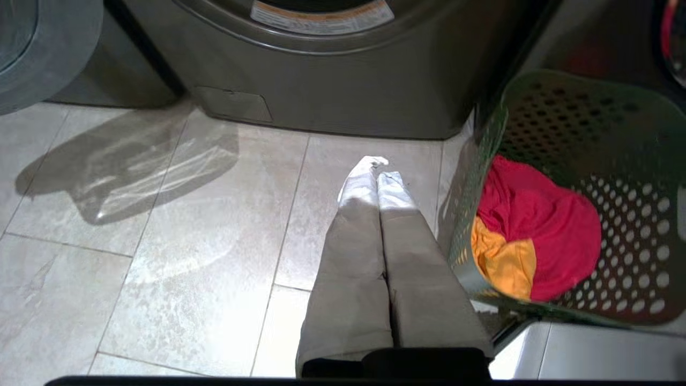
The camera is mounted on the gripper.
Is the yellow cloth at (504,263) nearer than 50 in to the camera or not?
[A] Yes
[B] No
[A] Yes
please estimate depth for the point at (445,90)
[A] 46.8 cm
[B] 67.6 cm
[B] 67.6 cm
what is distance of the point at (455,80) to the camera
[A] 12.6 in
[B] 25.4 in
[B] 25.4 in
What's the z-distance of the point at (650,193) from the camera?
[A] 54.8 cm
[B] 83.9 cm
[A] 54.8 cm
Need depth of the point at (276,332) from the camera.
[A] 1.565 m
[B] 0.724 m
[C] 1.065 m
[B] 0.724 m
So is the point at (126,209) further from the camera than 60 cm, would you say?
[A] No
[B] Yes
[B] Yes
